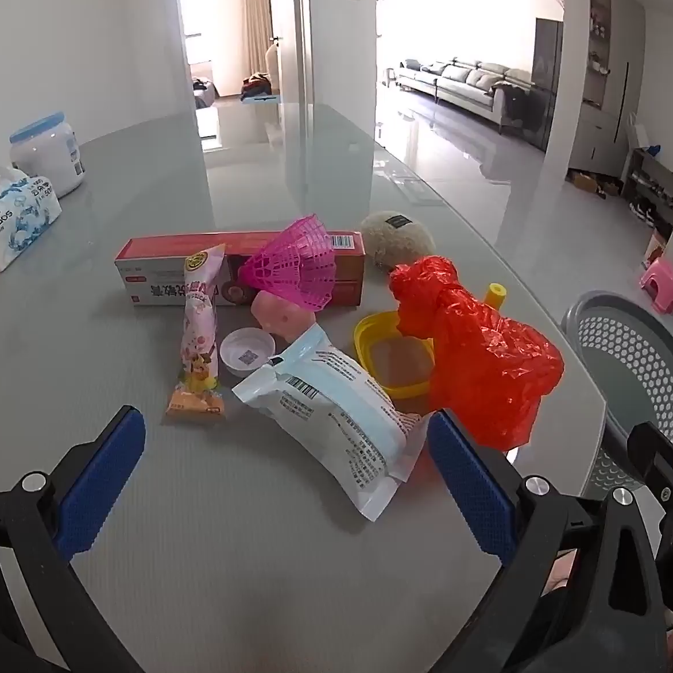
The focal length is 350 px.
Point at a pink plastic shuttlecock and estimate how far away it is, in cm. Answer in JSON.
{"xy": [294, 267], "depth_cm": 21.7}
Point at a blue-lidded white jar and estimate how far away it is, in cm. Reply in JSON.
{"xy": [45, 147], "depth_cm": 46.9}
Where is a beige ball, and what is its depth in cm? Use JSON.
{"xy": [396, 238], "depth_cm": 29.7}
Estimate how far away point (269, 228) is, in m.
0.39
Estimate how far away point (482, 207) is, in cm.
195.4
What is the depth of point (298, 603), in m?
0.14
